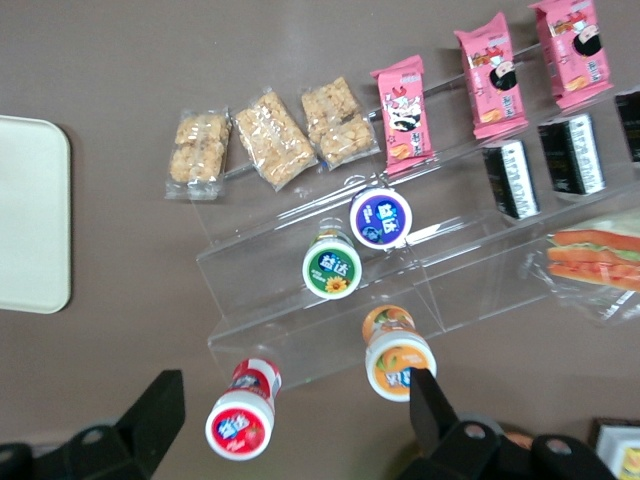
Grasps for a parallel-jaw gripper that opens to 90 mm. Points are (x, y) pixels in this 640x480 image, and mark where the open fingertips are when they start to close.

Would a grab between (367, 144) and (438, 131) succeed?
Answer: Yes

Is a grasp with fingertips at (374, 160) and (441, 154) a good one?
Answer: No

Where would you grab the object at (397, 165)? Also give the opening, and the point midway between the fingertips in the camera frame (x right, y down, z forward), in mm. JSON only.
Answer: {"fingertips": [[372, 127], [429, 118]], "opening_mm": 68, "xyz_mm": [91, -140, 458]}

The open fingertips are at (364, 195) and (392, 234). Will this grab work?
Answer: No

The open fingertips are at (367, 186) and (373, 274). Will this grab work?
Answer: No

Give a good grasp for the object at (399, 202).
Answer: [[355, 180], [401, 249]]

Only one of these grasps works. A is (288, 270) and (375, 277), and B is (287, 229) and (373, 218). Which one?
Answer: A

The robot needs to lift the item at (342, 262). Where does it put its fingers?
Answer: [[295, 261], [370, 264]]

